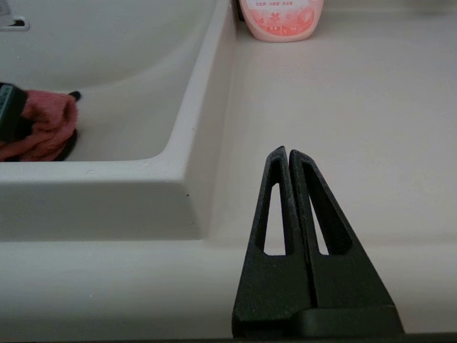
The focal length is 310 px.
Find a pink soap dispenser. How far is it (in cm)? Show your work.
Position in the image: (280, 20)
Endpoints: (245, 20), (318, 20)
Size in the image = 318 - 245 = 73 px
Real size ≈ 9.2 cm
Depth = focal length × real size / size in the image = 310 × 9.2 / 73 = 39.1 cm
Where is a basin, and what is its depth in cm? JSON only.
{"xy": [143, 56], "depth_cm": 41.2}
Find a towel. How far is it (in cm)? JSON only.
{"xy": [49, 109], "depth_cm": 27.9}
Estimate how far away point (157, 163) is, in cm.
17.1
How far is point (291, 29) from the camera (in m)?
0.39
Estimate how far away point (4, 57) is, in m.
0.42
